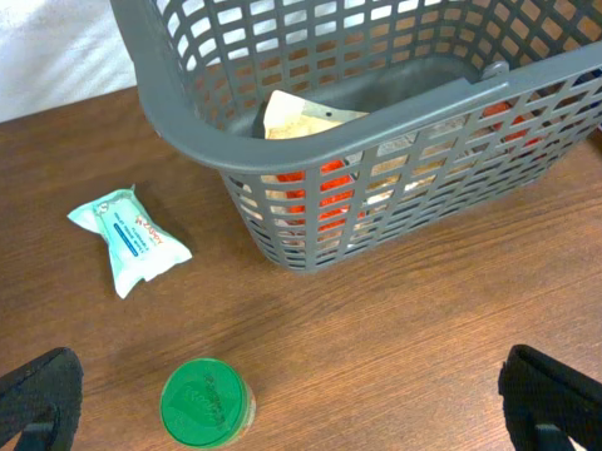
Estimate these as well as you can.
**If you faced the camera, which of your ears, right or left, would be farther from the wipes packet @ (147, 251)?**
left

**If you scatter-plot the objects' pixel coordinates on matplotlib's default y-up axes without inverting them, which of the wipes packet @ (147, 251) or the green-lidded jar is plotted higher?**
the green-lidded jar

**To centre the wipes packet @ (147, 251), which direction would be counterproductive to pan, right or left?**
right

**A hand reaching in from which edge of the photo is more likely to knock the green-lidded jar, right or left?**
left

